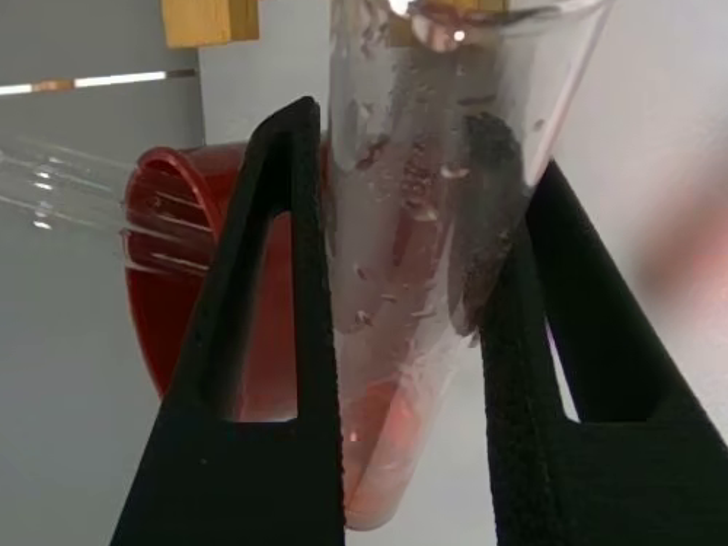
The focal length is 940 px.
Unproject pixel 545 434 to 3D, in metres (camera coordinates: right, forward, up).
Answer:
(0.015, 0.083, -0.014)

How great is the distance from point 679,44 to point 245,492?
170mm

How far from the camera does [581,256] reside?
0.334 feet

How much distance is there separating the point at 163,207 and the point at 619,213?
12.5cm

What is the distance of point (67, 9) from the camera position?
15.85 inches

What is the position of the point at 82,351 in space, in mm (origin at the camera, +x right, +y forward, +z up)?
(-132, 439, -36)

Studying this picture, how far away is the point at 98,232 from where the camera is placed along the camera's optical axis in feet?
1.416

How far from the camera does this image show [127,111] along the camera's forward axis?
16.81 inches

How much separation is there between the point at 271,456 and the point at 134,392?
391 millimetres

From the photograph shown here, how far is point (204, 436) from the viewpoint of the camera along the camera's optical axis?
0.083m

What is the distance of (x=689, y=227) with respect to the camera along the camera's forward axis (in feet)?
0.722

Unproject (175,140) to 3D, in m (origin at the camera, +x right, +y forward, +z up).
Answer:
(-0.091, 0.443, 0.064)

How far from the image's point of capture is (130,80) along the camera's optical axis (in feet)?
1.394

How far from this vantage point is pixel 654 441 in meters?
0.083

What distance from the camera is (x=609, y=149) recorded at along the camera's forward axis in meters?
0.235

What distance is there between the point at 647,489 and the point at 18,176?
37.8 cm

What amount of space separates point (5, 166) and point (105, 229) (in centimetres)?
5.5
